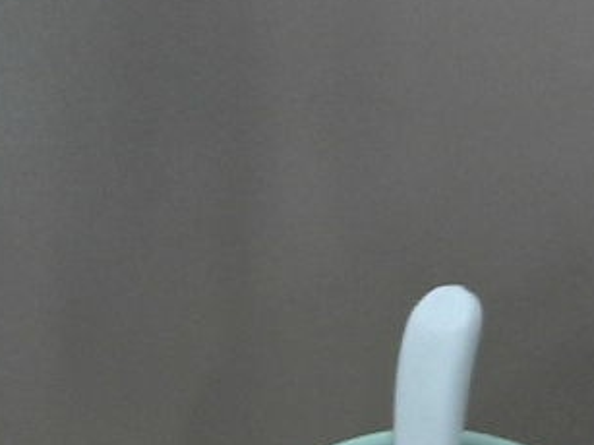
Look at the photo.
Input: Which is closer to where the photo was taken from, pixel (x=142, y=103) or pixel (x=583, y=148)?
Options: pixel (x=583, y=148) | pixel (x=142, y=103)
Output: pixel (x=583, y=148)
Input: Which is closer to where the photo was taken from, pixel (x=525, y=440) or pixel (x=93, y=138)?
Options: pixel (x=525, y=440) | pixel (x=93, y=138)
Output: pixel (x=525, y=440)
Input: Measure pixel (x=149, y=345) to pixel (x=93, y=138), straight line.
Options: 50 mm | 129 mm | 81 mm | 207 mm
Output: 81 mm
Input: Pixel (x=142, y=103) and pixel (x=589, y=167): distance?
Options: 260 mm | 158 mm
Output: 158 mm
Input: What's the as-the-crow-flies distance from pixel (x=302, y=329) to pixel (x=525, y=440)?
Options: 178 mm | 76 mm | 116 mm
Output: 76 mm
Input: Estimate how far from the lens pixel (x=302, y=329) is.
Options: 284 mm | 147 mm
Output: 284 mm
